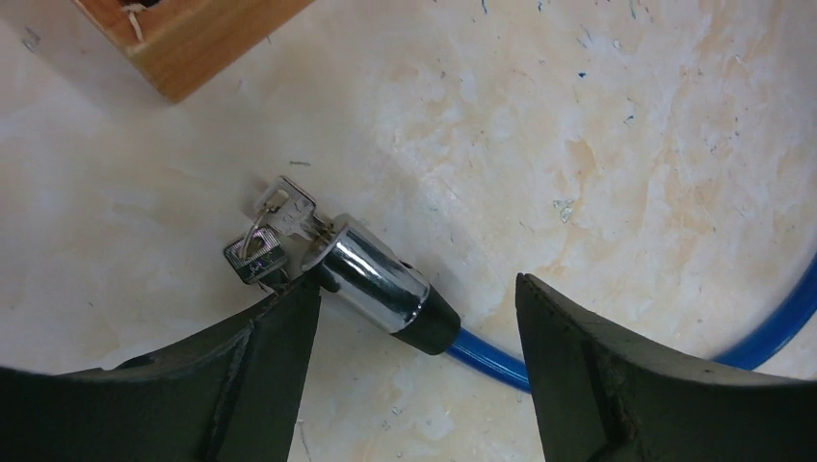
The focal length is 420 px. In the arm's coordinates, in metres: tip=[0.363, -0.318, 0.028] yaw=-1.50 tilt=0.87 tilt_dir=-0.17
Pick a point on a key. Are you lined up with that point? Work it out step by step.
Key: at (259, 269)
Where the gripper would land if lowered straight down: (415, 284)
Gap right in the image: about -0.054 m
Gap up in the image: about 0.006 m
Image right, in the arm's axes = (cos(yaw), sin(yaw)) = (cos(-1.50), sin(-1.50)) = (0.071, -0.997)
Image up, in the arm's axes = (-sin(yaw), cos(yaw)) = (0.997, 0.071)
Move = gap right * image right + gap up * image up = -0.054 * (0.071, -0.997) + 0.006 * (0.997, 0.071) = (0.002, 0.054) m
Target = tip + move = (0.363, -0.318) + (0.002, 0.054) = (0.365, -0.264) m
Length of the move = sqrt(0.002^2 + 0.054^2) = 0.054 m
Lined up (within 0.02 m)? 0.054 >= 0.02, so no
